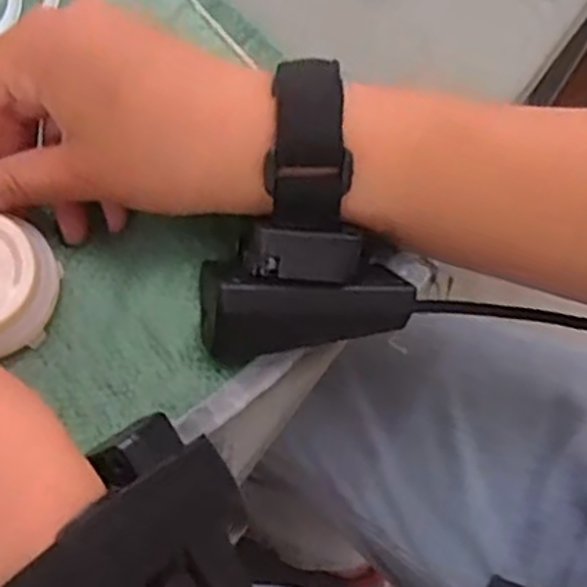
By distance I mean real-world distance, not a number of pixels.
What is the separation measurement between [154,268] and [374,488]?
0.715ft

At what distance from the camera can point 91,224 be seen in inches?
12.14

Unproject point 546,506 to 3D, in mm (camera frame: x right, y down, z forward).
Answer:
(124, 106, 396)

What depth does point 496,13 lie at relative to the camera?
370 millimetres

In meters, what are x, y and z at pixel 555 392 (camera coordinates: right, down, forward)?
(0.134, 0.053, 0.425)

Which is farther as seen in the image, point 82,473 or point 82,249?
point 82,249

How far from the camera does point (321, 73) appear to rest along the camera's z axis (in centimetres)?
28.5

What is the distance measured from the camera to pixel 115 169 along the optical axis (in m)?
0.27

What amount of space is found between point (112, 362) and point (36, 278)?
0.04 m

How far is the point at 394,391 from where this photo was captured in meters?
0.46

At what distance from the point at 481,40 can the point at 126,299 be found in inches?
7.50

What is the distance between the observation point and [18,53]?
25.6 centimetres

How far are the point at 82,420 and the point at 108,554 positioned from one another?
0.10 m

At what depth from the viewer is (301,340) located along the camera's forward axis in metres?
0.28

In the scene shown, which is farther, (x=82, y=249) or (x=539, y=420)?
(x=539, y=420)

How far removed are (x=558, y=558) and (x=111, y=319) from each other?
0.25 metres

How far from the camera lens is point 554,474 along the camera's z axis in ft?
1.31

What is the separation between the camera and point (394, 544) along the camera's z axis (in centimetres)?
45.3

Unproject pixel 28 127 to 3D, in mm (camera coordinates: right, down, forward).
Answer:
(-99, -60, 295)

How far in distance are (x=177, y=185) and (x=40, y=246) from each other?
0.220 feet

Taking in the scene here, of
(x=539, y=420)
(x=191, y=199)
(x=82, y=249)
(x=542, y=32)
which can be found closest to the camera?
(x=191, y=199)

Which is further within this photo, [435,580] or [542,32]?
[435,580]

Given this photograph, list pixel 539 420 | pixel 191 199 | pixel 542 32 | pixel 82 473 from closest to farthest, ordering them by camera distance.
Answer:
pixel 82 473 < pixel 191 199 < pixel 542 32 < pixel 539 420
